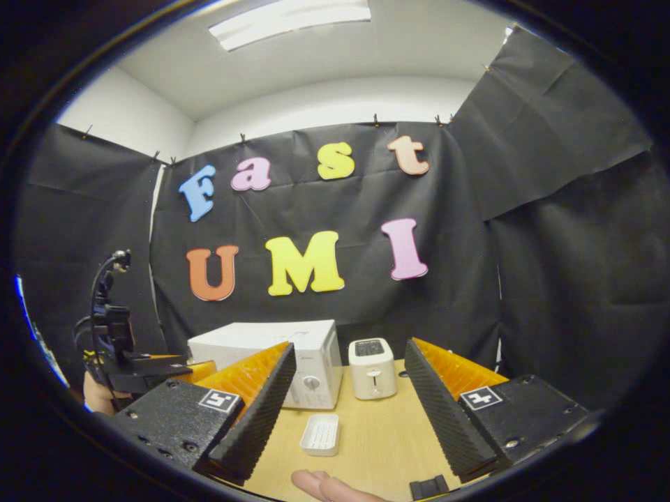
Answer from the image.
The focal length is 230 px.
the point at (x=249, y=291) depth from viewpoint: 1.011 metres
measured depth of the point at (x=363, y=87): 1.473 metres
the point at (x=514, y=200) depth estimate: 0.723 metres
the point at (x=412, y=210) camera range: 1.040 metres
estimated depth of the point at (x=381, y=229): 1.045 metres
